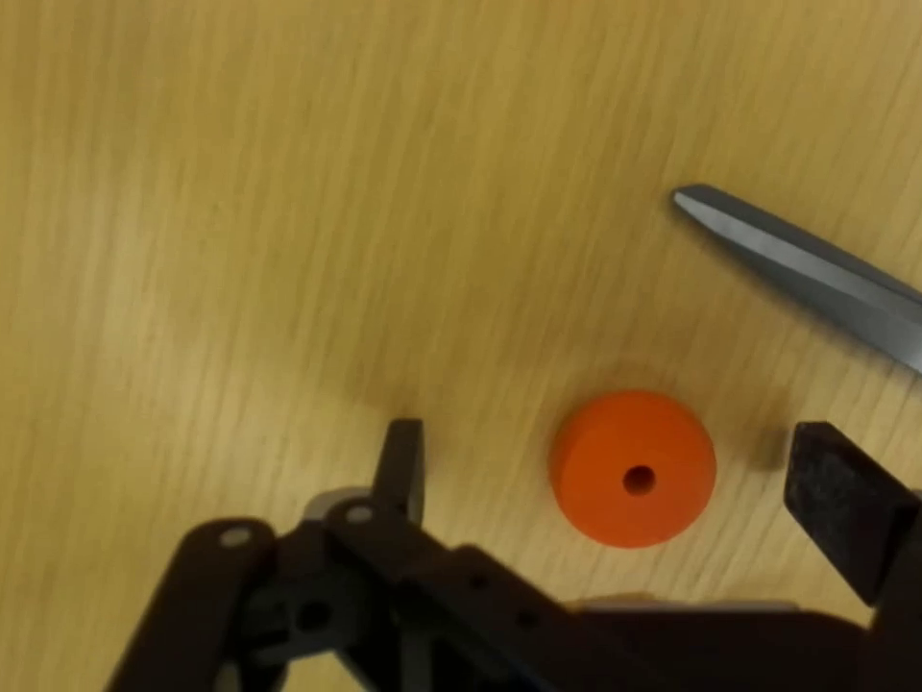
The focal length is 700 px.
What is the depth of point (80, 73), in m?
0.134
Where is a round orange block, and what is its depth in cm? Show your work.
Position in the image: (632, 457)
Opposite edges: (552, 488), (713, 448)
Span in the image = √((713 - 552)² + (488 - 448)²) = 166 px
Real span ≈ 3.6 cm
Distance from the camera = focal length × real span / span in the image = 700 × 3.6 / 166 = 15.2 cm
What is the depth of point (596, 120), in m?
0.140
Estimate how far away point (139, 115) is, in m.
0.137
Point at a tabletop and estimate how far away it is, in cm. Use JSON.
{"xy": [195, 240], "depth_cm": 14.5}
